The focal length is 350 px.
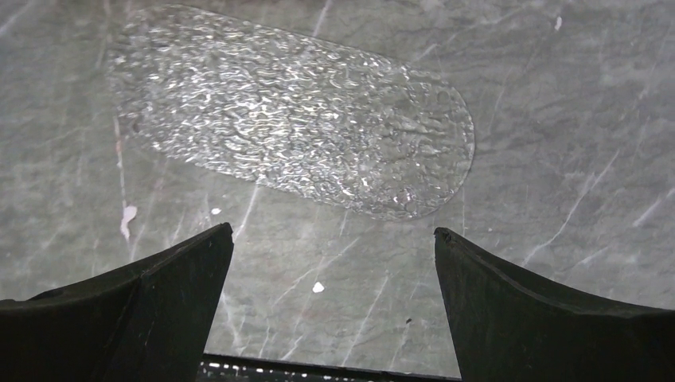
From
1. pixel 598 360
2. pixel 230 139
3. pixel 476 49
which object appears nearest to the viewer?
pixel 598 360

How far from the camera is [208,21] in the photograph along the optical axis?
263 mm

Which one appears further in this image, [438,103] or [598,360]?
[438,103]

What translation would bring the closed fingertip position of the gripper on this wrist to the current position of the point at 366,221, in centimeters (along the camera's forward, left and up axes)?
(12.5, -2.4, -0.7)

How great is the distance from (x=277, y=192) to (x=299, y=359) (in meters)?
0.15

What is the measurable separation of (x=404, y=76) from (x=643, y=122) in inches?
6.69

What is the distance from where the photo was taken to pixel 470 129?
25.4cm

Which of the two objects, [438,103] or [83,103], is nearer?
[438,103]

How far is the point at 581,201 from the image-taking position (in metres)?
0.25

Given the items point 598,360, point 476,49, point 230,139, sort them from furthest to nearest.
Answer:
point 230,139, point 476,49, point 598,360

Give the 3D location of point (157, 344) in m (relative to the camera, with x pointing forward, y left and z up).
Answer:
(0.092, 0.050, -0.042)

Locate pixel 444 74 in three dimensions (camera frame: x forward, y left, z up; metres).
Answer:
(0.249, -0.073, 0.083)

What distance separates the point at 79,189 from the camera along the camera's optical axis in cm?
30.0

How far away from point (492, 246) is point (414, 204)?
0.07m

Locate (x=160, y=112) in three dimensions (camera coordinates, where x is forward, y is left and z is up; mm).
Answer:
(279, 149, 62)

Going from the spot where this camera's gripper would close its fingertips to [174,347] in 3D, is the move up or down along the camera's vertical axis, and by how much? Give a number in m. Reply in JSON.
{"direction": "down", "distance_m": 0.028}

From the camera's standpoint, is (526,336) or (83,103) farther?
(83,103)

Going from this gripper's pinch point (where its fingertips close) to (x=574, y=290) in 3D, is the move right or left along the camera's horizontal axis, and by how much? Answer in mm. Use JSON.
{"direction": "right", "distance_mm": 61}

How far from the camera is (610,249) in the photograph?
0.842 feet

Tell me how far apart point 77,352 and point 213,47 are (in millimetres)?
250

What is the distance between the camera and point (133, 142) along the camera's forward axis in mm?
287

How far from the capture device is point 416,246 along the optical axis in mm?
273

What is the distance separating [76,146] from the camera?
294 millimetres

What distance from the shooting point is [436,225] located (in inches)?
10.58

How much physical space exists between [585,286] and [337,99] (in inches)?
9.38

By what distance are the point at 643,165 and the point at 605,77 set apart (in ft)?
0.23

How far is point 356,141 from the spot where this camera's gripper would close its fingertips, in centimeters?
12.9
